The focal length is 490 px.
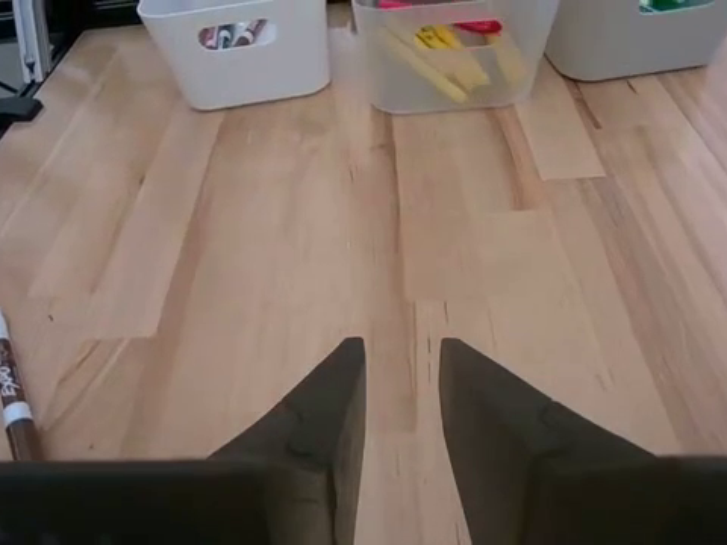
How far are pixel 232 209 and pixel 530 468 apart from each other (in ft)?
0.96

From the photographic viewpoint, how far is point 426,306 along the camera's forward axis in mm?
263

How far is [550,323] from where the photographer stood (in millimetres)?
250

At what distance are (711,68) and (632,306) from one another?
25.2 centimetres

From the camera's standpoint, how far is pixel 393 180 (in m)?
0.33

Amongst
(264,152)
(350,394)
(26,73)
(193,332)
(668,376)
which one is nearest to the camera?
(350,394)

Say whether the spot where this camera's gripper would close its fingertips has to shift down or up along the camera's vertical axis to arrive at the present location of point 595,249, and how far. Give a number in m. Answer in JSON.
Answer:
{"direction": "up", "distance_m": 0.033}

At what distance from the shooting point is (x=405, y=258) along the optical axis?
28.6 cm

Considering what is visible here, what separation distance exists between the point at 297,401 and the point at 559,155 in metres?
0.31

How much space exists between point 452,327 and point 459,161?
5.29 inches

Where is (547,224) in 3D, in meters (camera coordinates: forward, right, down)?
(0.293, 0.109, -0.028)

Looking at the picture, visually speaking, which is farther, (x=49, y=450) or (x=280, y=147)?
(x=280, y=147)

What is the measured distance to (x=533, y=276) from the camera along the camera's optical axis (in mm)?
269

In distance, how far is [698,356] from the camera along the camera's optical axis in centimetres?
23.1

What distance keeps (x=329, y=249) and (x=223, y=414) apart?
0.11m

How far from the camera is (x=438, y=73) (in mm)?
351

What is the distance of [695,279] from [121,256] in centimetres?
33.2

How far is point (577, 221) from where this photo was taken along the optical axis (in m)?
0.29

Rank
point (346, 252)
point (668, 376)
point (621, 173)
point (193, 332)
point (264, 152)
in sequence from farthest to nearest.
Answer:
point (264, 152), point (621, 173), point (346, 252), point (193, 332), point (668, 376)

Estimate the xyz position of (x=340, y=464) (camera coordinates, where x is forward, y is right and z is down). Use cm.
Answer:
(6.3, -0.3, 2.4)

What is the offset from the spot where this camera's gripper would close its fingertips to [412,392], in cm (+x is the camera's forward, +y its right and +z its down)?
(12.4, 1.4, 3.8)

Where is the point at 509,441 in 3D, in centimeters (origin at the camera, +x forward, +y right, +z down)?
(7.0, 2.1, 2.4)

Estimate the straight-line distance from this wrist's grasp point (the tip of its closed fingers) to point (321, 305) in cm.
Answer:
16.5

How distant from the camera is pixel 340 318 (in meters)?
0.26

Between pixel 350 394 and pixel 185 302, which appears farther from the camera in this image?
pixel 185 302

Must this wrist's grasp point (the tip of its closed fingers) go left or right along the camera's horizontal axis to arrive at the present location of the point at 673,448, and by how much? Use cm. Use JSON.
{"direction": "right", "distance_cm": 12.1}

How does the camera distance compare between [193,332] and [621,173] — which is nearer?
[193,332]
